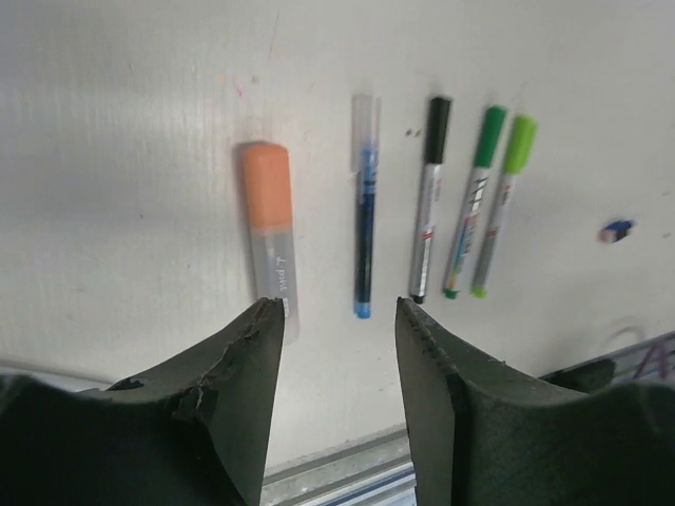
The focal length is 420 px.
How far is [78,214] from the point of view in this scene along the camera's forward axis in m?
0.189

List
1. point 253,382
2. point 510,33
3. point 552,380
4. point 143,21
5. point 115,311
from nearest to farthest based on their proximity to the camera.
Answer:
point 253,382 < point 143,21 < point 115,311 < point 510,33 < point 552,380

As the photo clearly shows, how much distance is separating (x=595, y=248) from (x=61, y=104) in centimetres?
44.1

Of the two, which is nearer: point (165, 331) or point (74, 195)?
point (74, 195)

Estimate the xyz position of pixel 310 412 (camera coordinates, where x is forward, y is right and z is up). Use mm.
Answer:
(291, -19, -110)

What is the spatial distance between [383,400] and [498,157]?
0.671 feet

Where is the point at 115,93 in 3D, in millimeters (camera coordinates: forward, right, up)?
(182, -99, 73)

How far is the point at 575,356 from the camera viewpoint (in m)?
0.450

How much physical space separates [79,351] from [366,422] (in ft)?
0.681

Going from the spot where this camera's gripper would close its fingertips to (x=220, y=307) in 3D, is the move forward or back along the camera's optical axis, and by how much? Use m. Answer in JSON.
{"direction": "forward", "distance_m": 0.087}

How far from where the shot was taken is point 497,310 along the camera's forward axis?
359 millimetres

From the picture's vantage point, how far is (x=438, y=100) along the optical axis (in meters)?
0.256

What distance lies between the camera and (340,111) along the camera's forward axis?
0.772ft

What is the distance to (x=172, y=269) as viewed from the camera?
0.217 m

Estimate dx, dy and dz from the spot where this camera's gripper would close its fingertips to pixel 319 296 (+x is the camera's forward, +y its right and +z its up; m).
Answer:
(0.117, -0.012, -0.007)

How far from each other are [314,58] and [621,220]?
362 millimetres

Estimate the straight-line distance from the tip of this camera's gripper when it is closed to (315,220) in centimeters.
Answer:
10.8

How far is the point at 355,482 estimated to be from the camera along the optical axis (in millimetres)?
342

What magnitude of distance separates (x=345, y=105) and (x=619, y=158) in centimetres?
29.5

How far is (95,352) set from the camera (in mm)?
211

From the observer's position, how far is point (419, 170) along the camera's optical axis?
0.899 feet

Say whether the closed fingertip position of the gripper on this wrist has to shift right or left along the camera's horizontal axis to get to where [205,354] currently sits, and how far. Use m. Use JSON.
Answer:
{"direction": "left", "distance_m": 0.029}

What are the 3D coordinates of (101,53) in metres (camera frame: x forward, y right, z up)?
(0.176, -0.102, 0.088)

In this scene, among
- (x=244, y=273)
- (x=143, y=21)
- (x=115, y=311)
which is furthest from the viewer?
(x=244, y=273)

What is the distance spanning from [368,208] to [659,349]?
1.779 feet

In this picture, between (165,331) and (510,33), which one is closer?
(165,331)
